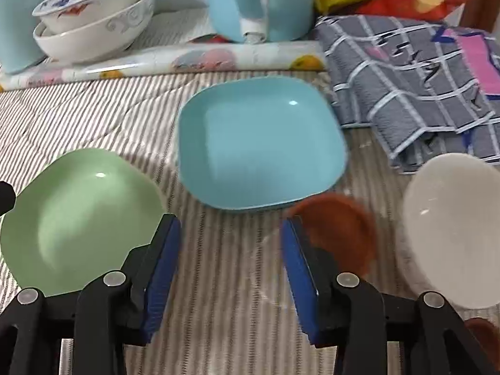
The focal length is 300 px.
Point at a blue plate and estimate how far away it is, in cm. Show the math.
Location: (263, 142)
Edges: (178, 152), (341, 133)
Span in the image = sqrt((341 - 178)**2 + (152 - 133)**2) = 164 px
Actual span ~ 14.5 cm
Distance = focal length * actual span / span in the image = 300 * 14.5 / 164 = 26.5 cm
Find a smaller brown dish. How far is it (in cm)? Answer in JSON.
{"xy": [336, 222], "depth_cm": 21.2}
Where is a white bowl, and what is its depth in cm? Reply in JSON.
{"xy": [105, 37], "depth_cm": 34.0}
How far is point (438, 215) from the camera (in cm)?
19.8
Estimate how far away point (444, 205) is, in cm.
19.7
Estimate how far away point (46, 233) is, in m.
0.232
